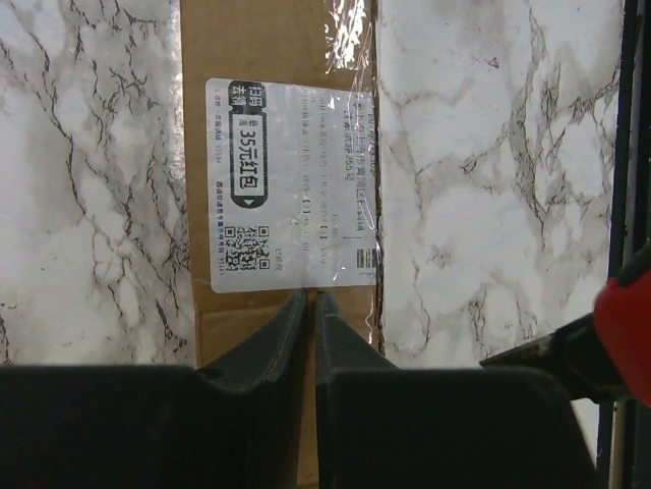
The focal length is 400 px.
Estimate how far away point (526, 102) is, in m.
0.264
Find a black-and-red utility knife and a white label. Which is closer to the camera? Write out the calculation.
Black-and-red utility knife: pixel (597, 356), depth ~ 9.1 cm
White label: pixel (292, 148), depth ~ 14.4 cm
Comparison: 9.1 < 14.4
Closer to the camera: black-and-red utility knife
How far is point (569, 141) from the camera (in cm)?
27.5
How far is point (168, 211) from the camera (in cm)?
20.3
